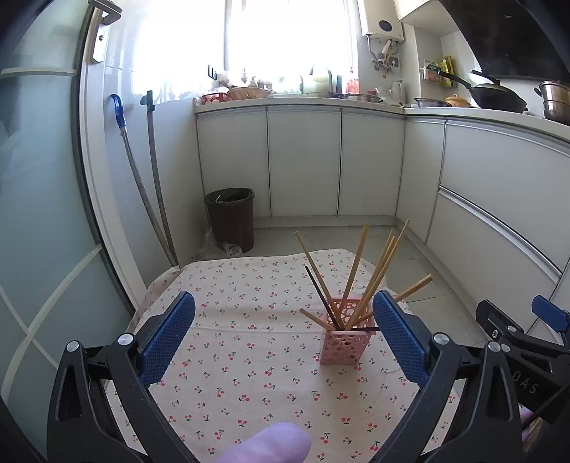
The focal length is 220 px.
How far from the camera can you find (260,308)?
0.437 metres

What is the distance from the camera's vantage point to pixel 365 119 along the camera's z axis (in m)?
1.038

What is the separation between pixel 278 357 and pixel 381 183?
3.835 feet

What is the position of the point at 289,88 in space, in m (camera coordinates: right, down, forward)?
(0.038, -1.112, 1.439)

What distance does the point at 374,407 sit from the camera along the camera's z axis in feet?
0.763

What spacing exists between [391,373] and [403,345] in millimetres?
312

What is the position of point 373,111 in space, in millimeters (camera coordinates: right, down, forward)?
(490, -672, 1011)

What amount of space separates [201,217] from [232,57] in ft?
4.535

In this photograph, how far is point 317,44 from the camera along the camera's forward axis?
4.225 feet

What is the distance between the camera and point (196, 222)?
1101mm

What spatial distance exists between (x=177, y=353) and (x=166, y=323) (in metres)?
0.348

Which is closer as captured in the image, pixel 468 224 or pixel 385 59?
pixel 468 224

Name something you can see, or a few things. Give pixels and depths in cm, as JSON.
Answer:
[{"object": "cherry-print cloth", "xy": [249, 356], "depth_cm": 33.9}, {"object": "pink perforated holder", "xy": [342, 344], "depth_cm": 28.7}, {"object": "dark bin", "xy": [230, 217], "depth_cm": 99.7}]

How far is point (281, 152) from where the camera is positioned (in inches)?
44.51

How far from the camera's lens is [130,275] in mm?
418

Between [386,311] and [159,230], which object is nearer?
[386,311]

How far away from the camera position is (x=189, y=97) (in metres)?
0.910

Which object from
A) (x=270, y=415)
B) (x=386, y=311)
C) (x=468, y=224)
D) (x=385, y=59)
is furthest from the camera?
(x=385, y=59)
